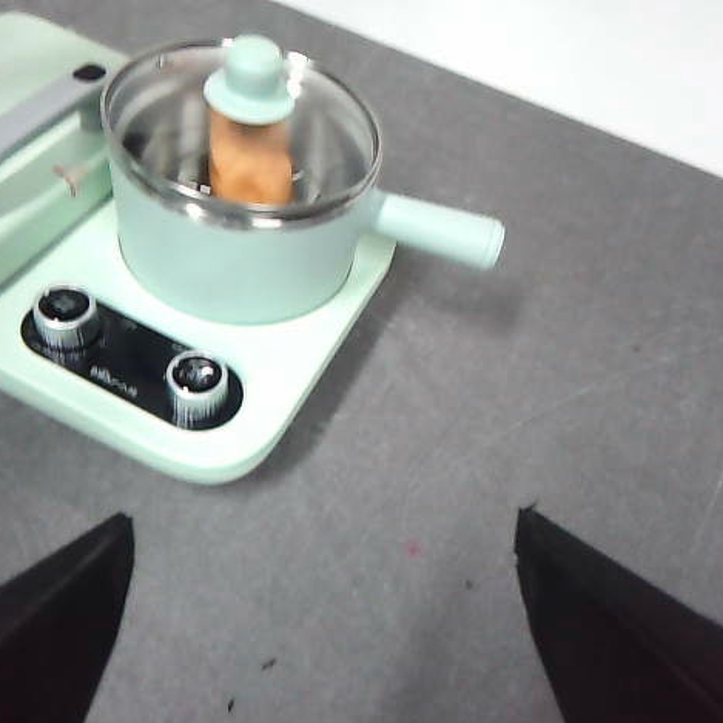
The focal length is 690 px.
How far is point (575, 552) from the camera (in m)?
0.103
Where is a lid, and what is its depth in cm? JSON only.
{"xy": [153, 104], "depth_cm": 42.3}
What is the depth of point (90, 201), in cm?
44.8
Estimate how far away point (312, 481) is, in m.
0.428
